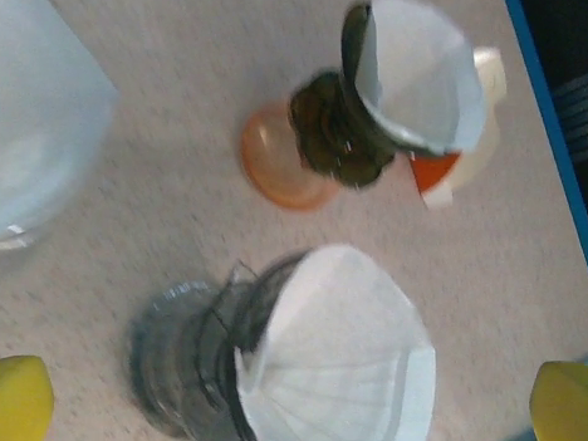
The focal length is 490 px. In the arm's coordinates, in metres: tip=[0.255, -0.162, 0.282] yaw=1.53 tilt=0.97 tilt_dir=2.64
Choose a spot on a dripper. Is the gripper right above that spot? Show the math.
Dripper: at (336, 386)
Spot straight below the gripper: (57, 384)
Gap right in the image ~ 0.102 m
Gap up in the image ~ 0.000 m
Image right, in the arm's axes = (cos(yaw), sin(yaw)) = (cos(1.53), sin(1.53)) = (0.041, 0.999)
Image up, in the arm's axes = (-sin(yaw), cos(yaw)) = (-0.999, 0.041)
Move = gap right * image right + gap up * image up = 0.102 * (0.041, 0.999) + 0.000 * (-0.999, 0.041) = (0.004, 0.102) m
New position = tip + move = (0.255, -0.162) + (0.004, 0.102) = (0.259, -0.060) m
Length of the move = sqrt(0.004**2 + 0.102**2) = 0.102 m
Lined up (within 0.02 m)? 0.102 >= 0.02, so no
